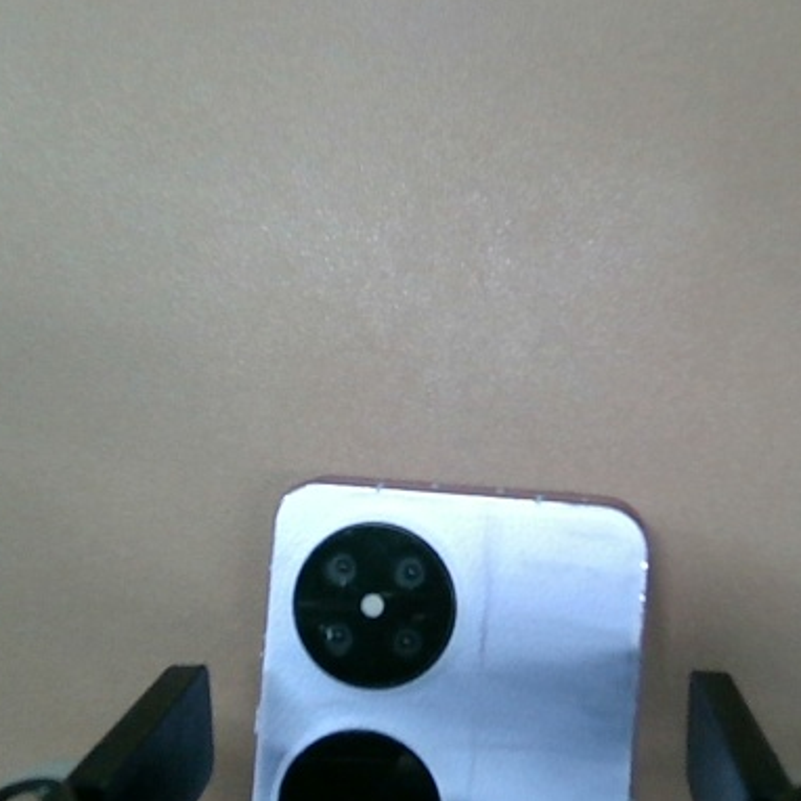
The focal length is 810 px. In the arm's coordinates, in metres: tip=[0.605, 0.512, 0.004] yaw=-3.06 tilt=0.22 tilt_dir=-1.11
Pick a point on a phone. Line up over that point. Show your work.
Phone: pixel (451, 707)
Where the gripper would land: (457, 690)
Offset right in the picture ≈ 0.000 m
Offset up in the picture ≈ -0.002 m
Picture right, in the arm's axes = (cos(yaw), sin(yaw)) = (cos(-3.06), sin(-3.06)) = (-0.997, -0.082)
Picture up, in the arm's axes = (-sin(yaw), cos(yaw)) = (0.082, -0.997)
Move = offset right × picture right + offset up × picture up = 0.000 × (-0.997, -0.082) + (-0.002) × (0.082, -0.997) = (0.000, 0.002) m
Goal = tip + move = (0.605, 0.512) + (0.000, 0.002) = (0.605, 0.514) m
Distance to move = √(0.000² + 0.002²) = 0.002 m
Already lined up (within 0.02 m)? 0.002 < 0.02, so yes
